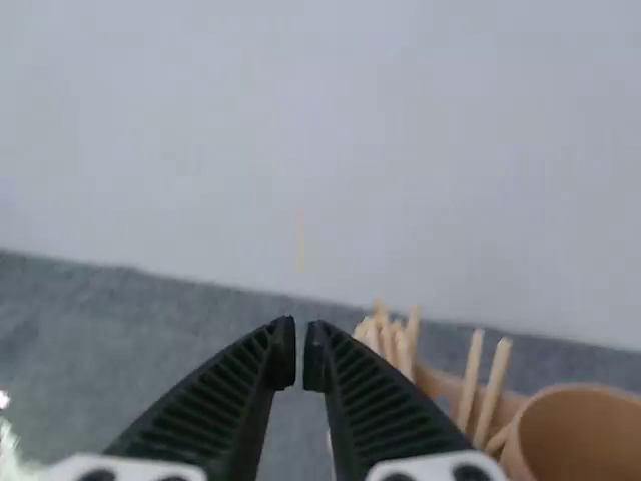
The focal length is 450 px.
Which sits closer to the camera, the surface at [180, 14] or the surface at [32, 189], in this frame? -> the surface at [180, 14]
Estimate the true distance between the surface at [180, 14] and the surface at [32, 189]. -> around 26.6 cm
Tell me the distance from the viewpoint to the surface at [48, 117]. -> around 43.8 cm
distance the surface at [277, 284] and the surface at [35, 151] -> around 28.3 cm
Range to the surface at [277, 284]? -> around 51.1 cm
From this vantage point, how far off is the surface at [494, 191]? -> around 41.4 cm
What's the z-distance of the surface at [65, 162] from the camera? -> around 46.5 cm
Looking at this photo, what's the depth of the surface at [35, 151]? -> around 46.2 cm
